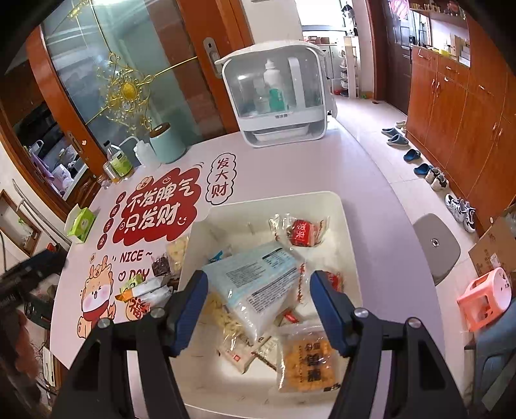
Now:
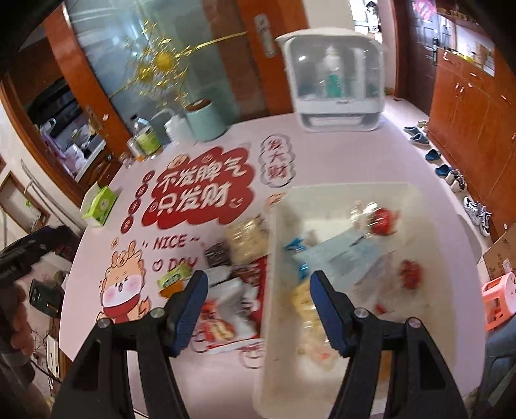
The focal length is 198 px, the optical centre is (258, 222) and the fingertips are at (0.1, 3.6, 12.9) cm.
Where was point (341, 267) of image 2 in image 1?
[240, 279]
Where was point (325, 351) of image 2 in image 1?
[236, 353]
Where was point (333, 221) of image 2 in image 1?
[258, 234]
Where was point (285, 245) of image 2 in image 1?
[211, 258]
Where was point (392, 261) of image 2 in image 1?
[305, 272]
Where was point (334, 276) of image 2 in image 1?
[231, 286]
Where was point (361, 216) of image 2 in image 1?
[280, 228]
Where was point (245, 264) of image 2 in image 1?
[177, 274]
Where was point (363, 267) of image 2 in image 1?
[267, 278]
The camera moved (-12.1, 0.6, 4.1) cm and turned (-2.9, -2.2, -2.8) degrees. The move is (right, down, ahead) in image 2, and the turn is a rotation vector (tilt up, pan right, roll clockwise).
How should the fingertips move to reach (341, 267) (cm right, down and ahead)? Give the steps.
In image 1: (240, 279)
Lens distortion: too large to triangulate
Depth by eye ≈ 23.2 cm
Right of the camera ≈ 10.6 cm
Down from the camera ≈ 5.9 cm
Offset = (right, down, depth) − fingertips = (10.6, 5.9, 23.2) − (0.1, 3.6, 12.9) = (10.5, 2.3, 10.3) cm
Between the fingers? no
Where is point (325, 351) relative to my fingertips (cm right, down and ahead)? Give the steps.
In image 1: (236, 353)
Lens distortion: too large to triangulate
Depth by eye ≈ 21.4 cm
Right of the camera ≈ 9.1 cm
Down from the camera ≈ 17.5 cm
Offset = (right, down, depth) − fingertips = (9.1, 17.5, 21.4) − (0.1, 3.6, 12.9) = (9.0, 13.9, 8.5) cm
Between the fingers? no
